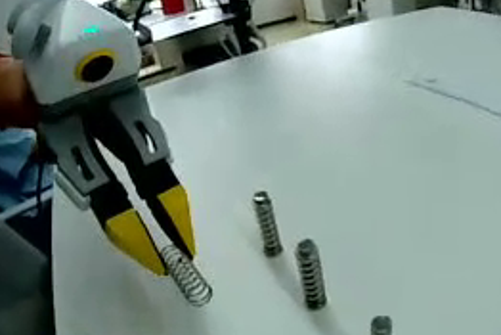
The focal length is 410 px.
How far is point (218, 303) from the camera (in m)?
0.303
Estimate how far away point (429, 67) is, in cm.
67.7
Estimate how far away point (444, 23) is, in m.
0.960
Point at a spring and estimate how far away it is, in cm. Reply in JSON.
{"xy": [196, 290], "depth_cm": 25.0}
